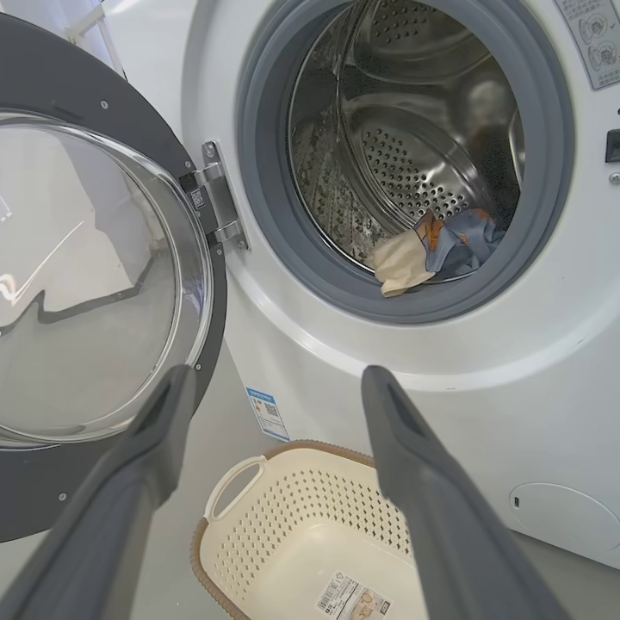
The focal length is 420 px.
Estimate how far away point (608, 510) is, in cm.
37.6
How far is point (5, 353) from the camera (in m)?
0.349
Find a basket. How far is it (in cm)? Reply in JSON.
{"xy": [301, 552], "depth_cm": 54.5}
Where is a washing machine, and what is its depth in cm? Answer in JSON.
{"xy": [14, 222], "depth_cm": 34.8}
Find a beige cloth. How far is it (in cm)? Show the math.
Position in the image: (400, 251)
Edges: (375, 272), (425, 253)
Size in the image = √((425 - 375)² + (272 - 253)²) = 53 px
True size ≈ 6.3 cm
Distance = focal length · true size / size in the image = 420 · 6.3 / 53 = 49.9 cm
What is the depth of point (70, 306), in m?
0.387
